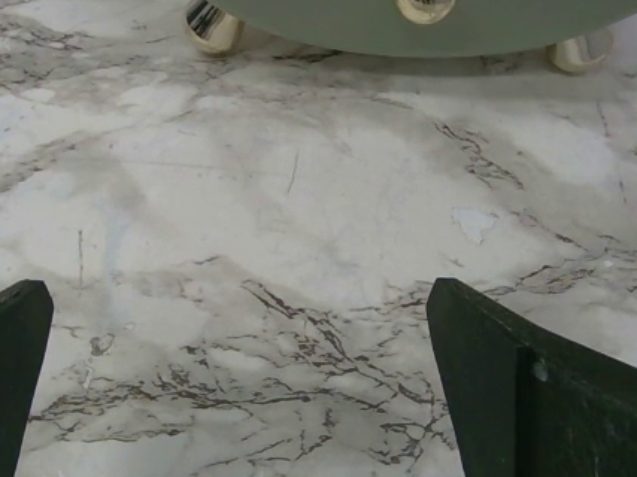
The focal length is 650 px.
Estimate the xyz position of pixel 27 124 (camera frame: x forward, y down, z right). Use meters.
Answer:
(0.246, -0.045, -0.116)

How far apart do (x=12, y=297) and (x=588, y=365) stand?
0.345 feet

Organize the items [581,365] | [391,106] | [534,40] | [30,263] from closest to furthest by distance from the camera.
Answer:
[581,365] → [30,263] → [534,40] → [391,106]

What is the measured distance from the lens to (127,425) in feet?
0.634

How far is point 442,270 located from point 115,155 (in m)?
0.129

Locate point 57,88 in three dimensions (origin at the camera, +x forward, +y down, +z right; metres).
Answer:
(0.256, -0.062, -0.108)

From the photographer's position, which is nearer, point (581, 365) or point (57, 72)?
point (581, 365)

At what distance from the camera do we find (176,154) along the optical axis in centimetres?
24.5

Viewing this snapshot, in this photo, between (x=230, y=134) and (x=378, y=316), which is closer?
(x=378, y=316)

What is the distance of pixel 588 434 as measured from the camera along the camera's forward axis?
8.1 centimetres

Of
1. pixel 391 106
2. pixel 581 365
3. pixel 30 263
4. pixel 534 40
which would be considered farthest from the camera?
pixel 391 106

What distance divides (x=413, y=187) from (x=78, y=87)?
14.2 cm

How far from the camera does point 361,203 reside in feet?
0.792

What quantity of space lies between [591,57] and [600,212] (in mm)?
70

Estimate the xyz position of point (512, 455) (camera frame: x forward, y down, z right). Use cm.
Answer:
(10.5, 3.4, 3.0)

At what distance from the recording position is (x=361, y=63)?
277mm

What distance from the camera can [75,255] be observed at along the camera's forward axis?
0.220 m

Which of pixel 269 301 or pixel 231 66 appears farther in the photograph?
pixel 231 66

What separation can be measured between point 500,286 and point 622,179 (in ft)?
0.238

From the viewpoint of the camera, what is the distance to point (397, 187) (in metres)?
0.247

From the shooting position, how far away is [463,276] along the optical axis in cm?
23.0

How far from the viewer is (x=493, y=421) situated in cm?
11.3

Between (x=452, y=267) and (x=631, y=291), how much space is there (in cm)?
6.2
